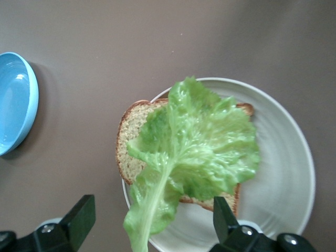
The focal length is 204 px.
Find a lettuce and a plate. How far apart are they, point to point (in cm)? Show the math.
Lettuce: at (205, 142), depth: about 19.4 cm
Plate: at (283, 179), depth: about 19.6 cm
Gap across the image: about 8.5 cm
Depth gap = 19.6 - 19.4 = 0.2 cm
Straight-line distance = sqrt(gap across the image^2 + depth gap^2) = sqrt(8.5^2 + 0.2^2) = 8.5 cm
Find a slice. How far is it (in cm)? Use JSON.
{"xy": [127, 126], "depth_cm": 22.8}
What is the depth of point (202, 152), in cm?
18.8
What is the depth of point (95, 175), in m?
0.298
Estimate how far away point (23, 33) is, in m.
0.416
